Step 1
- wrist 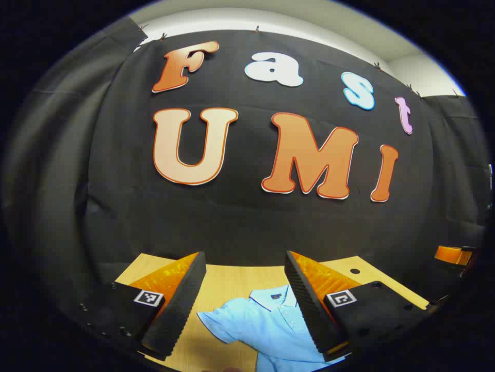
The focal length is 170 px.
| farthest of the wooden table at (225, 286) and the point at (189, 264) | The wooden table at (225, 286). |
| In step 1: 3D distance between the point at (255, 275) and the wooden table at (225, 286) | 14.7 cm. |
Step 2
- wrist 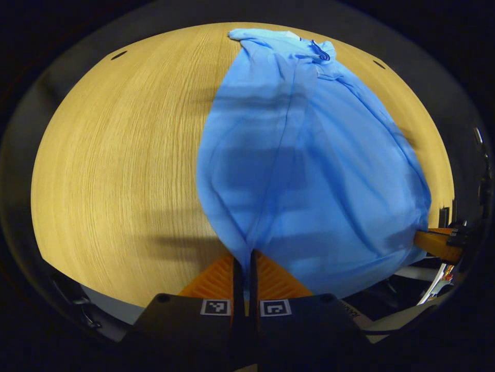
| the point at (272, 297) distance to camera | 7.6 cm. |
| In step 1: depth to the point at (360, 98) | 48.3 cm. |
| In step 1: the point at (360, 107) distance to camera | 49.5 cm. |
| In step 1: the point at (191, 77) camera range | 54.7 cm. |
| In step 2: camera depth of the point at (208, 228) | 14.6 cm. |
